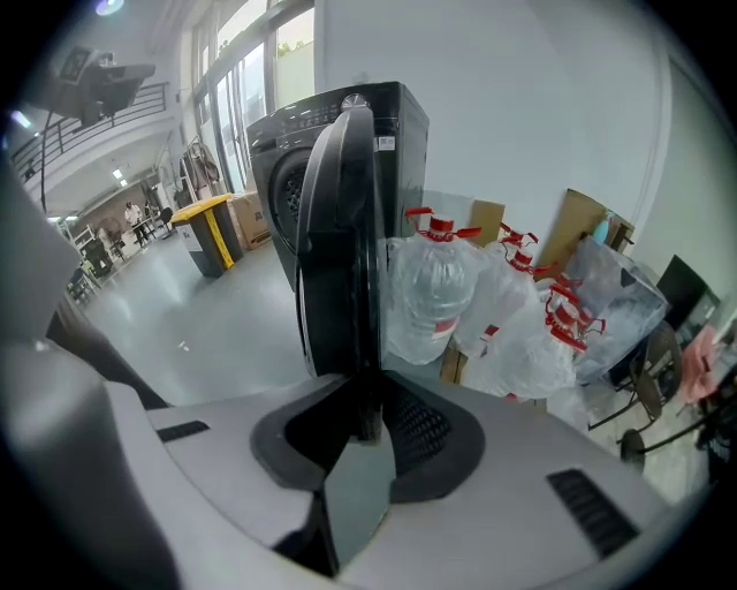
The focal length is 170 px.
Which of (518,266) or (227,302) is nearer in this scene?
(518,266)

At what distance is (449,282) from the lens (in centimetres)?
44.5

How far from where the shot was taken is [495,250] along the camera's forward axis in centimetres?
61.0

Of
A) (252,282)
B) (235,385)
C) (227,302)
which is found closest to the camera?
(235,385)

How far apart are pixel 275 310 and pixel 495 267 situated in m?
1.082

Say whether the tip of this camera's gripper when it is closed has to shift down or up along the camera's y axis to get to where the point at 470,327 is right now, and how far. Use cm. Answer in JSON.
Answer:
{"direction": "down", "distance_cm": 12.2}

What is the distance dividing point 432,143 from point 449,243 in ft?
2.941

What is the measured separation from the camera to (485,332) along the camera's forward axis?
65.0cm

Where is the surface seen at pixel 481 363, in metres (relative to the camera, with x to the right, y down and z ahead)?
(0.404, 0.276, 0.553)

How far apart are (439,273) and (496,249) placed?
384 mm

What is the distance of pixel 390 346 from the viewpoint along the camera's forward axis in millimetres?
694

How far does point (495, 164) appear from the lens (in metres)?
0.775

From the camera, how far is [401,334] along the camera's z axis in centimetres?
61.1

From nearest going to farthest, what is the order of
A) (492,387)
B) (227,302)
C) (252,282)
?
(492,387) → (227,302) → (252,282)

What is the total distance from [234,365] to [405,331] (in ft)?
2.579

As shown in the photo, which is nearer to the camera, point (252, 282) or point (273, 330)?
point (273, 330)

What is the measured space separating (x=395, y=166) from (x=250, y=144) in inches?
23.17

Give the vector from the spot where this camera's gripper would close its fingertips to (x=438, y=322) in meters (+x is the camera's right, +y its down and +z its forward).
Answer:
(0.213, 0.051, 0.413)

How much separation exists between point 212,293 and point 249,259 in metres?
0.437

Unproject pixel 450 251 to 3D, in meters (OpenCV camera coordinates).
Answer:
(0.212, -0.098, 0.441)

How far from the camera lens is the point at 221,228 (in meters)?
1.094

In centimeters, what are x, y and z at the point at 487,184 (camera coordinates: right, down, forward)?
(71.5, -64.0, 87.2)

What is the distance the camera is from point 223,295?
0.998m

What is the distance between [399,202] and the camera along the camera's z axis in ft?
1.501

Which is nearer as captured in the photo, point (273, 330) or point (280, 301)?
point (273, 330)

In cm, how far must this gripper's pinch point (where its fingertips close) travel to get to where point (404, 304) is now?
42.6

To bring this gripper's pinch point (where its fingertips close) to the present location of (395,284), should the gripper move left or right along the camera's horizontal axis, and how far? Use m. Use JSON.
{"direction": "right", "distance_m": 0.078}
